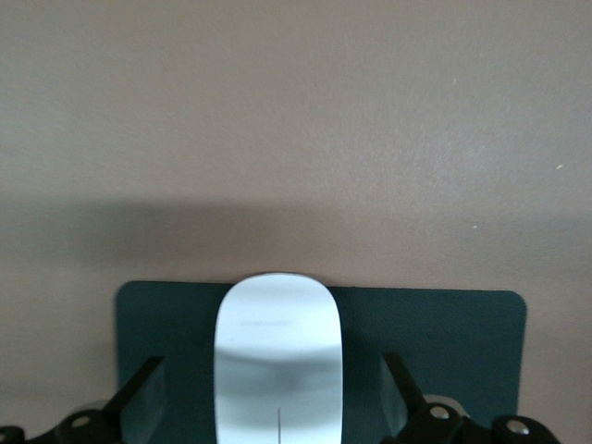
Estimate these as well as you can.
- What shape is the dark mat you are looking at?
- Rectangle with rounded corners
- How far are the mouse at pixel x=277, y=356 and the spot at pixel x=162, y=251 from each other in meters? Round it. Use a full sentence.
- A straight line from the mouse at pixel x=277, y=356 to the spot at pixel x=162, y=251 would be 0.08 m long.
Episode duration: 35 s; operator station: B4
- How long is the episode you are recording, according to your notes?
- 35 s
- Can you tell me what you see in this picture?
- I see a white computer mouse on a dark green mat on a beige surface, with my black gripper fingers at the bottom edge.
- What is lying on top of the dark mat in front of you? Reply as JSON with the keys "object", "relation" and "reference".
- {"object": "white mouse", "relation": "on", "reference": "dark mat"}
